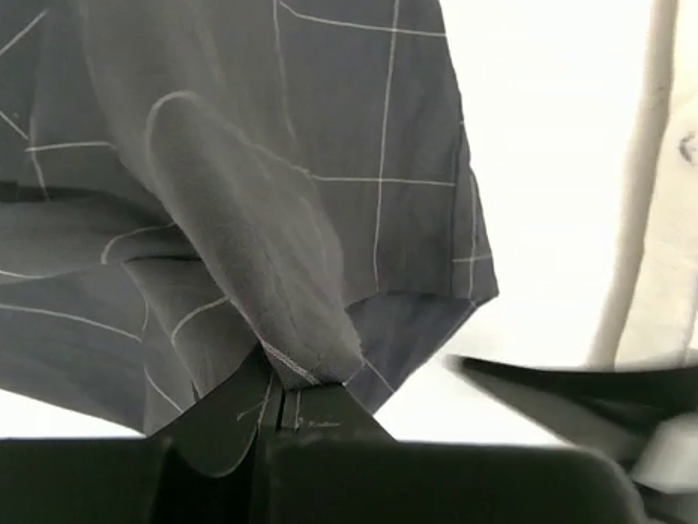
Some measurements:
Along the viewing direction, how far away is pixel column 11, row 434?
Approximately 32.7 cm.
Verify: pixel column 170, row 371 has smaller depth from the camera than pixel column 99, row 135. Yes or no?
No.
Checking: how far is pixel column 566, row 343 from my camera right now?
Approximately 48.4 cm.
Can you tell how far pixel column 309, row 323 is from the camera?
Approximately 13.5 cm.
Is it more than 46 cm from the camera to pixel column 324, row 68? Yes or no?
No.
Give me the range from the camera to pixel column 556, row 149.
Approximately 43.7 cm.
